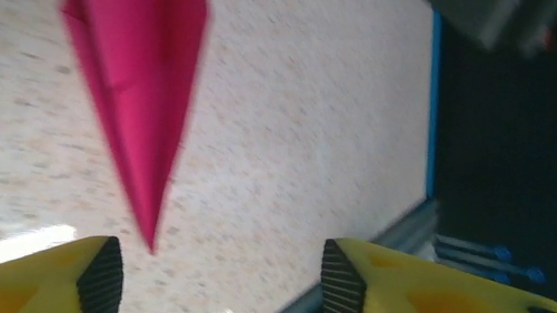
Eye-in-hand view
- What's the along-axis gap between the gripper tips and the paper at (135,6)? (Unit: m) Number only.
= 0.130
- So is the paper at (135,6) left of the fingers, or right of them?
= left
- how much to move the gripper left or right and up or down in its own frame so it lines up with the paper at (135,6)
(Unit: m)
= left: 0.041; up: 0.020
